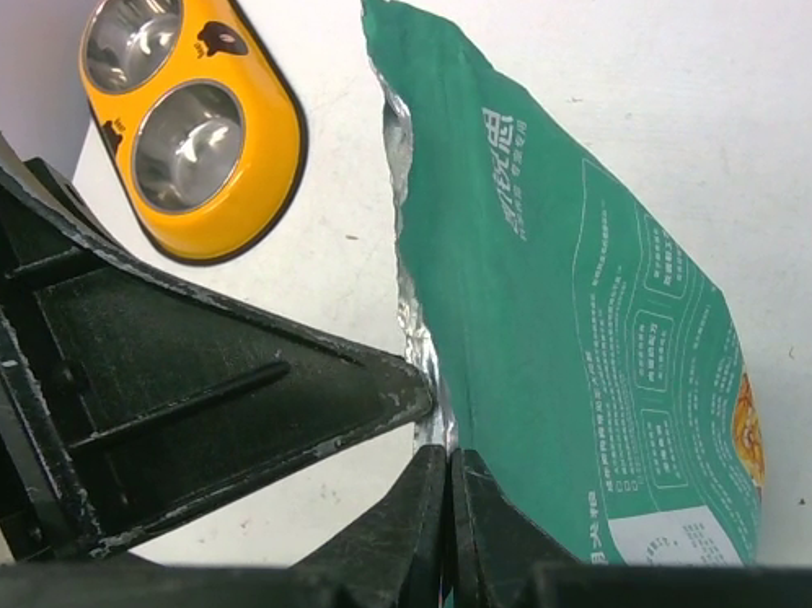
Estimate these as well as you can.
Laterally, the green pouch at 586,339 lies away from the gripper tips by 42 millimetres right.
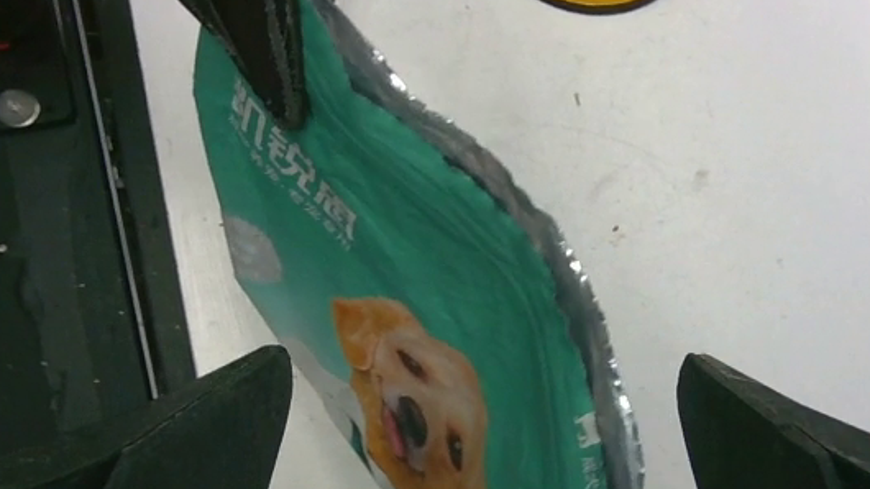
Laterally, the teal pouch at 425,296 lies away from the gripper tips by 19 millimetres left.
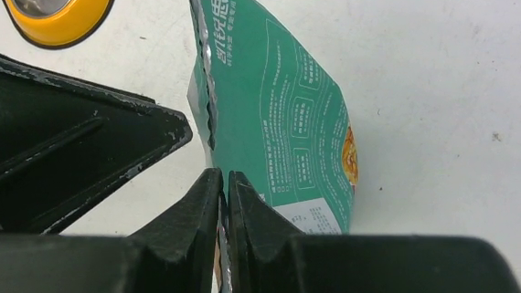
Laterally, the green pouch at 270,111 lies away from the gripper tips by 27 millimetres right.
